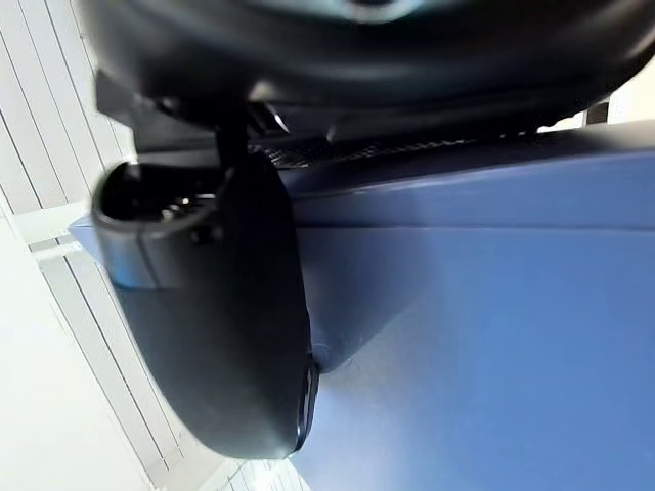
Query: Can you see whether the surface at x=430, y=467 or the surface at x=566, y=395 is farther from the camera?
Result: surface at x=430, y=467
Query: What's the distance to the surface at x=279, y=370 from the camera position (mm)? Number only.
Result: 69
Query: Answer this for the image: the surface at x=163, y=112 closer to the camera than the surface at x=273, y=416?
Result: yep
